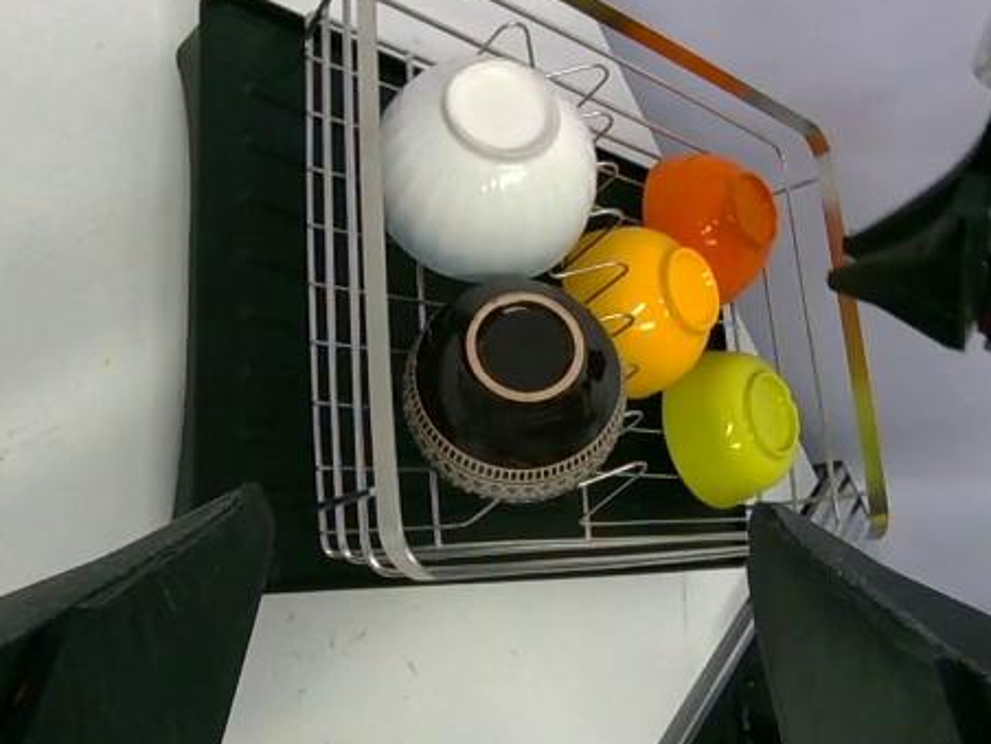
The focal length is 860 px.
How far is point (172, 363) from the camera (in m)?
0.41
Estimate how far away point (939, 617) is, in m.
0.09
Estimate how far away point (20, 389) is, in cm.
36.4
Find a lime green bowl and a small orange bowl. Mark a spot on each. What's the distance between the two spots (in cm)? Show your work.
Lime green bowl: pixel (731, 424), depth ≈ 55.4 cm
Small orange bowl: pixel (711, 205), depth ≈ 58.1 cm
Offset in the image plane ≈ 14.8 cm
Depth offset = 58.1 - 55.4 = 2.7 cm
Straight-line distance = sqrt(offset in the image plane^2 + depth offset^2) = sqrt(14.8^2 + 2.7^2) = 15.0 cm
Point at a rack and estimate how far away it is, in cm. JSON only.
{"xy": [391, 516], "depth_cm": 31.6}
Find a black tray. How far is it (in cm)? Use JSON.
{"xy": [248, 431], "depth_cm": 39.6}
